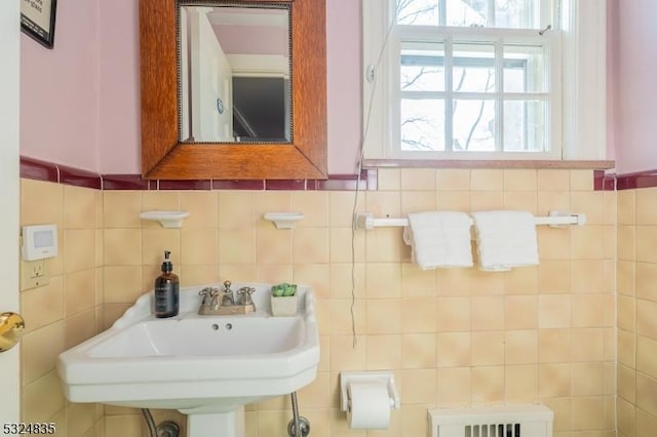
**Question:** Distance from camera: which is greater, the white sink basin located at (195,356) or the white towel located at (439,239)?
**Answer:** the white towel

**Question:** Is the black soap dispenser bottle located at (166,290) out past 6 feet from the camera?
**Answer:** nope

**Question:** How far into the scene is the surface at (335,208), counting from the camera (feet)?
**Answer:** 4.5 feet

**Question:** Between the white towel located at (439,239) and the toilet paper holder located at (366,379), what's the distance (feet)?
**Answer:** 1.6 feet

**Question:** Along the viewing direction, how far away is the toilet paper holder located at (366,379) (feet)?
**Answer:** 4.5 feet

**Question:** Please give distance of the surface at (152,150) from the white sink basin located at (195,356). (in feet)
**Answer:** 2.2 feet

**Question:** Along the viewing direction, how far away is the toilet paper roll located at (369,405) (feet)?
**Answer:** 4.1 feet

